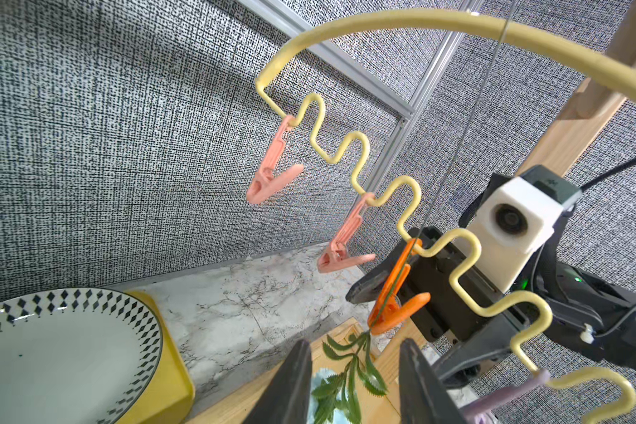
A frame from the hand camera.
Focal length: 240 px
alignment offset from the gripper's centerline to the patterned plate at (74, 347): Left: 35.6 cm; down: 19.4 cm.
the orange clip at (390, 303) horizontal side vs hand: Right.
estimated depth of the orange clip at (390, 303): 16.9 cm.
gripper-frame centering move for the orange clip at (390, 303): Right: 2.8 cm; down: 4.1 cm.
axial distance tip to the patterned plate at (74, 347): 14.0 cm.
